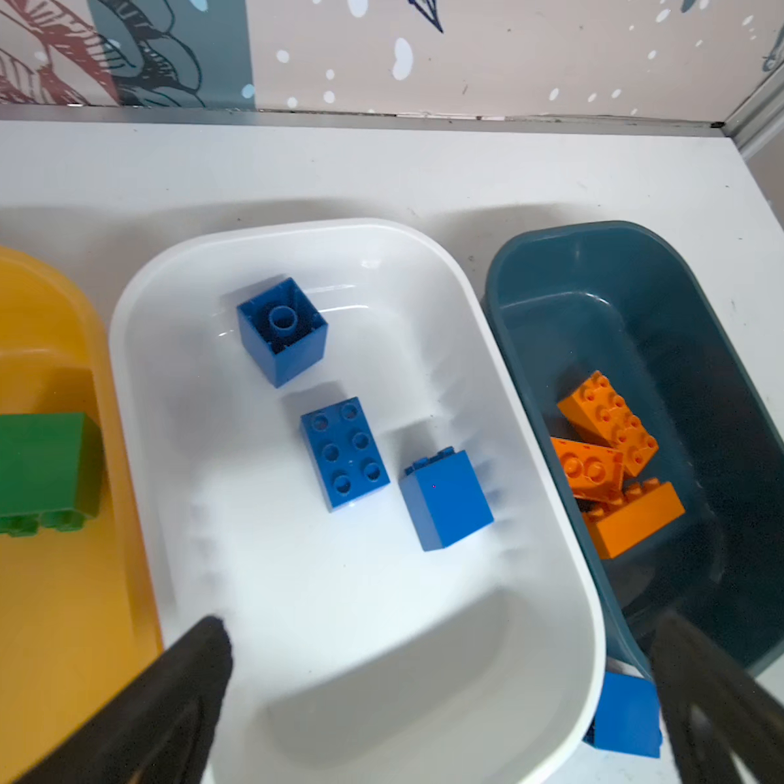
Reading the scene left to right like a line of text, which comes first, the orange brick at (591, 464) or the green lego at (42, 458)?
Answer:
The green lego.
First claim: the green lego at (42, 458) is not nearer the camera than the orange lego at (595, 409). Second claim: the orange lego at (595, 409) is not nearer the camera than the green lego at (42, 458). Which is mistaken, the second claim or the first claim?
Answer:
The first claim.
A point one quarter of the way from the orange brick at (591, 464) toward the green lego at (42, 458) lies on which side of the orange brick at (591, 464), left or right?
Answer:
Left.
